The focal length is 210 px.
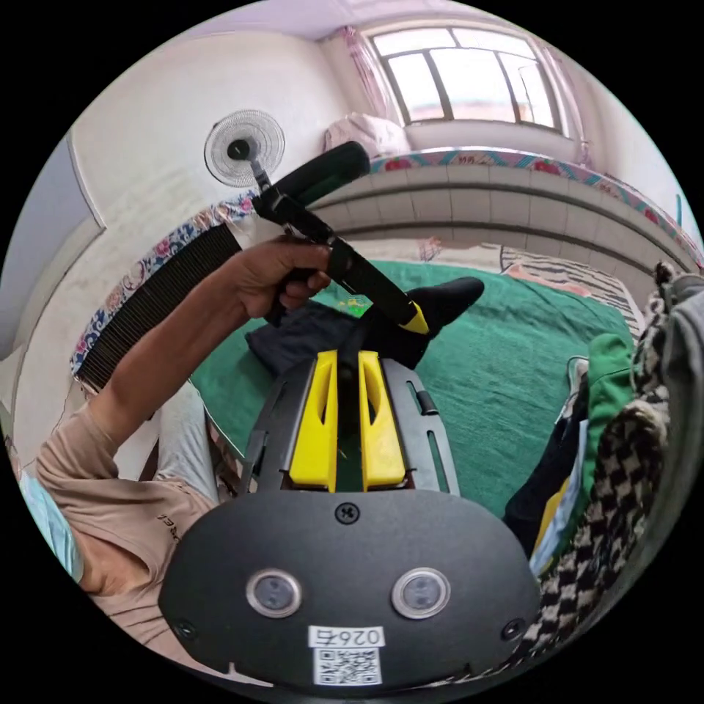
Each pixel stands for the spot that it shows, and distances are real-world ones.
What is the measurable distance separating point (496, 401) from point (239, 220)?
2100 millimetres

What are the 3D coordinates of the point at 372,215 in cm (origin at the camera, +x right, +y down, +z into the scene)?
(14.0, -115.9, 145.3)

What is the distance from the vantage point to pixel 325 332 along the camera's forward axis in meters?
0.710

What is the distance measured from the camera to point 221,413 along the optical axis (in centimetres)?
65.4

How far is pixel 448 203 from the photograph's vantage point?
43.95 inches

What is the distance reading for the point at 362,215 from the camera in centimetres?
147.6

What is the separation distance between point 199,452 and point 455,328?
3.041 feet

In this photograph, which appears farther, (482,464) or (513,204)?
(513,204)

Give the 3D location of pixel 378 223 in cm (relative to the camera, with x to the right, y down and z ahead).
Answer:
(19.0, -111.3, 149.1)

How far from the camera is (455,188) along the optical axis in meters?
1.010

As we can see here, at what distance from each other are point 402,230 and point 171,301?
1.865 meters

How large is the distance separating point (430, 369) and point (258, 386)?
54.7cm

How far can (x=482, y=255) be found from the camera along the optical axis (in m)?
0.739

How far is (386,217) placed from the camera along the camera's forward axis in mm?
1421

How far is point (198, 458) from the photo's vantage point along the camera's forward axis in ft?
1.786

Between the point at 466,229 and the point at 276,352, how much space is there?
1498 millimetres

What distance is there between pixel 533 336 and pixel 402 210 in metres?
1.371

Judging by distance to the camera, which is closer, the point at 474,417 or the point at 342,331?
the point at 474,417

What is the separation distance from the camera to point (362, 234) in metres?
1.636

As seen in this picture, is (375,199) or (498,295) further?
(375,199)

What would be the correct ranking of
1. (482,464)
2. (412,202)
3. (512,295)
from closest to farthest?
(482,464)
(512,295)
(412,202)

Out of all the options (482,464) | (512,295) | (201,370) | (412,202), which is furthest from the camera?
(412,202)

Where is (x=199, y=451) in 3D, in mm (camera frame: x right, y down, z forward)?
(-541, 319, 567)
